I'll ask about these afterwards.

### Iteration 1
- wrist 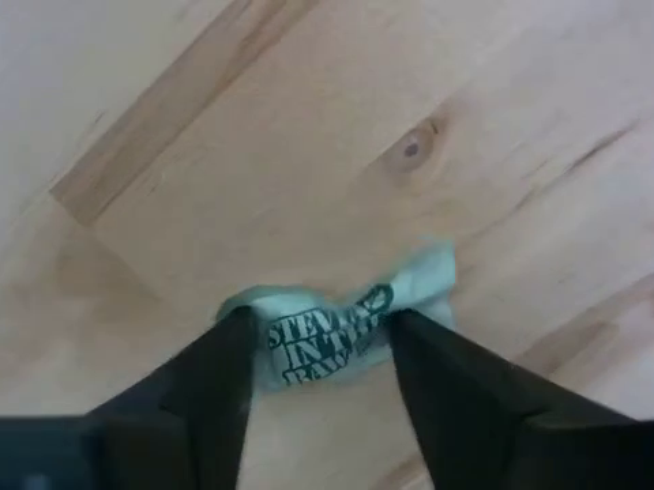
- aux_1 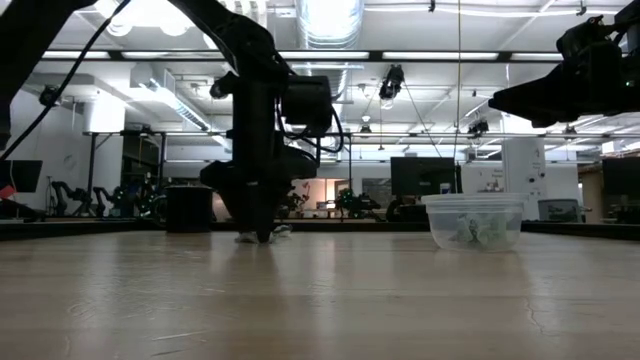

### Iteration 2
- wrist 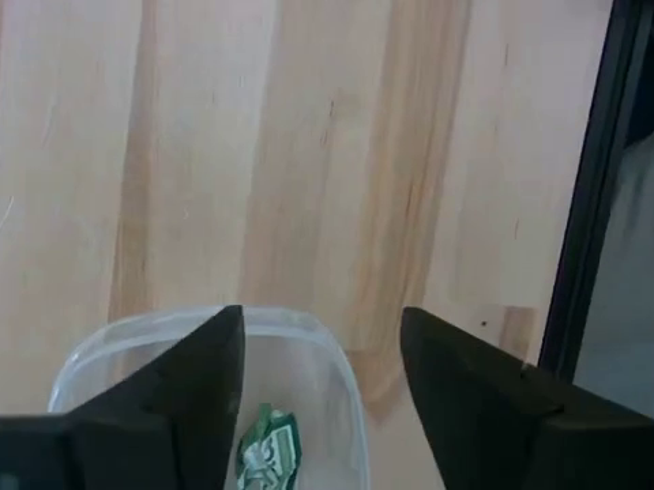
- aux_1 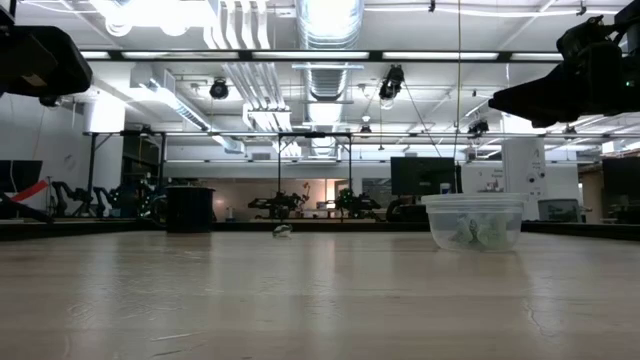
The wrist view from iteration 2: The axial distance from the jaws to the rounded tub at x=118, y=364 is 0.05m.
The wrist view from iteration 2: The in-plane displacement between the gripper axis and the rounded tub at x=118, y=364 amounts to 0.08m left and 0.05m down.
